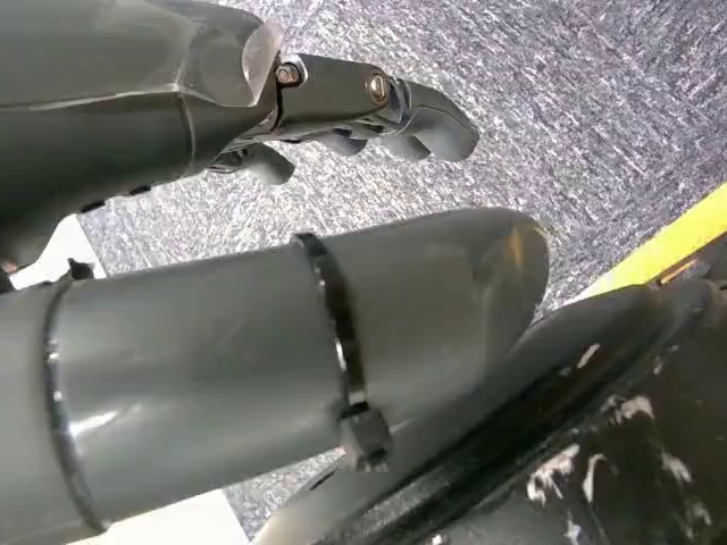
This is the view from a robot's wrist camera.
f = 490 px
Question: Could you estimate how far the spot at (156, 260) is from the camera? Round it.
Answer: 105 cm

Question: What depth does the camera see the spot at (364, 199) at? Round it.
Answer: 71 cm

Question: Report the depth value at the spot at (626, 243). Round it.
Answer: 52 cm

